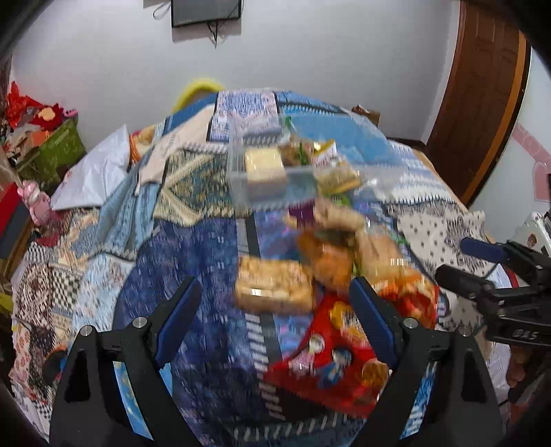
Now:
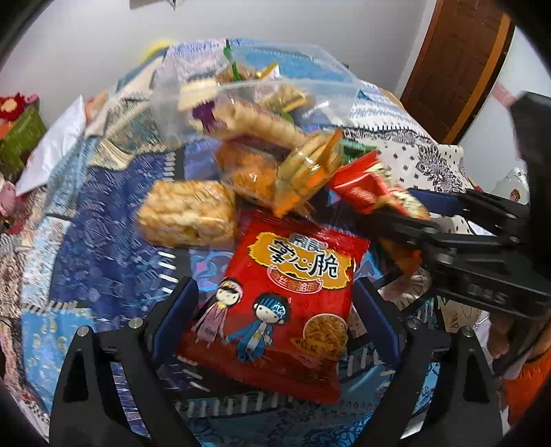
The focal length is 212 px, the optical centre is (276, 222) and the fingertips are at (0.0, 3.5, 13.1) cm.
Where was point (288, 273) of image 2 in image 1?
[354, 335]
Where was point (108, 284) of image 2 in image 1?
[195, 338]
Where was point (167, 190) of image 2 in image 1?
[256, 267]
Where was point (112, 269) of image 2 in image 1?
[195, 324]
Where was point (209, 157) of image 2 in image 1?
[279, 232]
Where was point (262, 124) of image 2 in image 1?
[343, 222]
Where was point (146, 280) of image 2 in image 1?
[234, 337]
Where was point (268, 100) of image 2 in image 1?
[327, 177]
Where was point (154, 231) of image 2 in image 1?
[246, 301]
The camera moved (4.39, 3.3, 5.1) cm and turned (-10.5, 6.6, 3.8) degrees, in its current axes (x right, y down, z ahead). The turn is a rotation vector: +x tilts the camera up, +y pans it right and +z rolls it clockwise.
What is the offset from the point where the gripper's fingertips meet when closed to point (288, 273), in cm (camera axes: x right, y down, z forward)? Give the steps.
Match in image 1: (354, 335)
Lens distortion: too large to triangulate
Depth ~ 12.0 cm
Right of the camera = (x - centre x) * depth / focal length = (288 - 276) * 12.0 / 212 = 0.7 cm
Down from the camera = (y - centre y) * depth / focal length = (273 - 222) * 12.0 / 212 = 2.9 cm
Offset = (right, down, depth) - fingertips = (0.7, 2.9, 12.0) - (0.0, 3.5, 13.1) = (0.7, -0.6, -1.1) cm
Between the fingers? yes
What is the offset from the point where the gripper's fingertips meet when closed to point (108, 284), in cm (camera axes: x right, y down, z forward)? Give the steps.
Match in image 1: (195, 338)
Lens distortion: too large to triangulate
Depth ~ 12.8 cm
Right of the camera ~ -13.7 cm
Down from the camera ~ 5.1 cm
Offset = (right, down, depth) - fingertips = (-13.7, 5.1, 12.8) - (0.0, 3.5, 13.1) = (-13.7, 1.6, -0.3) cm
Between the fingers? no
